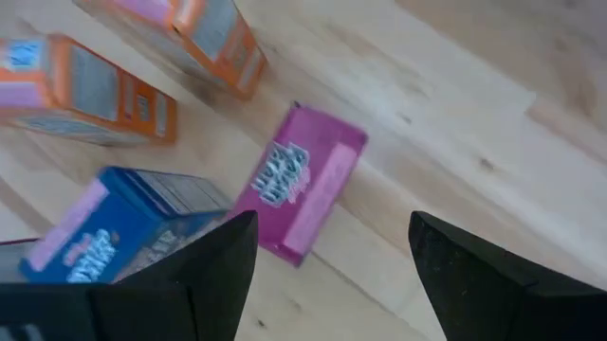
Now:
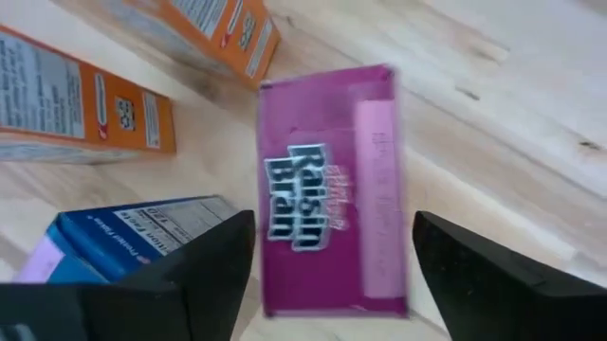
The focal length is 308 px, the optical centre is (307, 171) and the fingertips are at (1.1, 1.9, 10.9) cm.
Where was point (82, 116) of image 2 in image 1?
[116, 106]
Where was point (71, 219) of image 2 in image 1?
[115, 172]
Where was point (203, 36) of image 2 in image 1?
[209, 60]
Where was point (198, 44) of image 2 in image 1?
[205, 66]
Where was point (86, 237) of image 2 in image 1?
[124, 183]
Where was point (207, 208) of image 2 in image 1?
[198, 186]
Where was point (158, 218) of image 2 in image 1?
[165, 182]
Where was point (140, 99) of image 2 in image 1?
[154, 98]
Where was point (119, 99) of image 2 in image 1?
[140, 96]
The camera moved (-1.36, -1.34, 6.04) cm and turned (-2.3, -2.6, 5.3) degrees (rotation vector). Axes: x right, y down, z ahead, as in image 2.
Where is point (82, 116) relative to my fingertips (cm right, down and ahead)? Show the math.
In image 1: (116, 106)
Lens distortion: small
Without the rotation = (116, 106) rotated by (2.3, 2.6, -5.3) degrees = (128, 112)
Shift in x = 128 - 82 = 46 px
Pixels from centre = 128 - 307 = -179 px
Depth = (focal length × move right - pixels from centre × move ahead) / shift = (308 × (-1.36) - (-179) × 6.04) / 46 = (-418.88 - (-1081.16)) / 46 = 662.28 / 46 = 14.4 cm
Right of the camera ≈ -10.7 cm
Down from the camera ≈ -2.6 cm
Offset = (right, down, depth) - fingertips = (-10.7, -2.6, 14.4) - (1.1, 1.9, 10.9) = (-11.8, -4.5, 3.5) cm
Between the fingers? no
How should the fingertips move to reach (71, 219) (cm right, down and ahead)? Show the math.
In image 1: (115, 172)
Lens distortion: small
Without the rotation = (115, 172) rotated by (2.3, 2.6, -5.3) degrees = (134, 176)
Shift in x = 134 - 71 = 63 px
Pixels from centre = 134 - 307 = -173 px
Depth = (focal length × move right - pixels from centre × move ahead) / shift = (308 × (-1.36) - (-173) × 6.04) / 63 = (-418.88 - (-1044.92)) / 63 = 626.04 / 63 = 9.9 cm
Right of the camera = (x - centre x) × depth / focal length = (71 - 307) × 9.9 / 308 = -7.6 cm
Down from the camera = (y - centre y) × depth / focal length = (219 - 171) × 9.9 / 308 = 1.5 cm
Offset = (right, down, depth) - fingertips = (-7.6, 1.5, 9.9) - (1.1, 1.9, 10.9) = (-8.7, -0.4, -1.0) cm
Between the fingers? no
